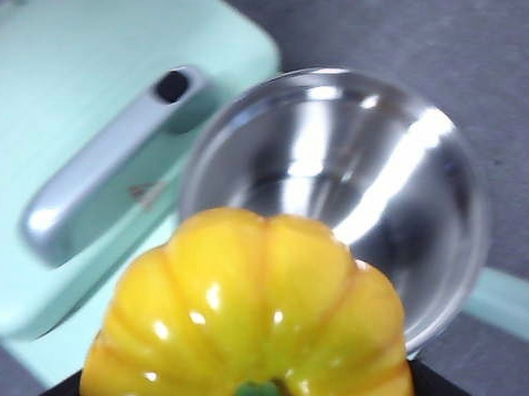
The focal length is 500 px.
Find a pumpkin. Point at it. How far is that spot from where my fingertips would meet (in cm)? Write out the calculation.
Where the fingertips would meet: at (253, 381), depth ~ 12.3 cm
Pumpkin: at (246, 373), depth ~ 10.6 cm
Ahead = object depth - fingertip depth = 10.6 - 12.3 = -1.7 cm
Right of the fingertips ~ -0.2 cm
Down from the fingertips ~ -0.6 cm
Total distance = sqrt(ahead**2 + right**2 + down**2) = sqrt((-1.7)**2 + (-0.2)**2 + (-0.6)**2) = 1.8 cm
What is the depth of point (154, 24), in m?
0.326
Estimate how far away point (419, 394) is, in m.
0.106
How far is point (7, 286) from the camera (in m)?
0.283
